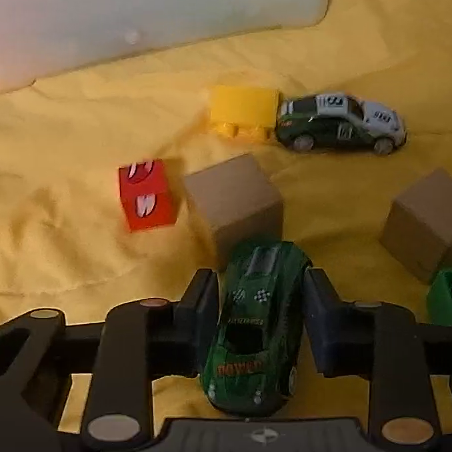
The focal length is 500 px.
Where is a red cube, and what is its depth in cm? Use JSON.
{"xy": [147, 202], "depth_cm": 19.6}
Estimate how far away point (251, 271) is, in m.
0.15
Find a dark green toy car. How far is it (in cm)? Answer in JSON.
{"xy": [257, 329], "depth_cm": 13.7}
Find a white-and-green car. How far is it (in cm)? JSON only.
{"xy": [339, 122], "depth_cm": 23.1}
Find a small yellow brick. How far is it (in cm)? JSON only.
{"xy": [243, 109], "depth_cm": 23.9}
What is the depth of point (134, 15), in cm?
27.5
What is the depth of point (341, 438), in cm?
6.0
